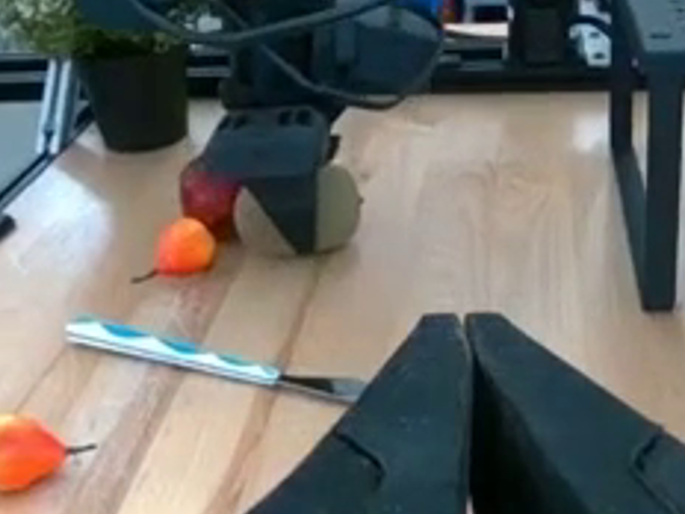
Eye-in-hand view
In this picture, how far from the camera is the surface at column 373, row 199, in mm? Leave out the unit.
611

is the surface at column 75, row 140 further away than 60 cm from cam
yes

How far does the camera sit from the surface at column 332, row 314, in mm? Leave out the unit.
499

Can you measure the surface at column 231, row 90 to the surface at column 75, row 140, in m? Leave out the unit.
0.287

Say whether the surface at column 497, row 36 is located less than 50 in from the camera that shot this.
yes

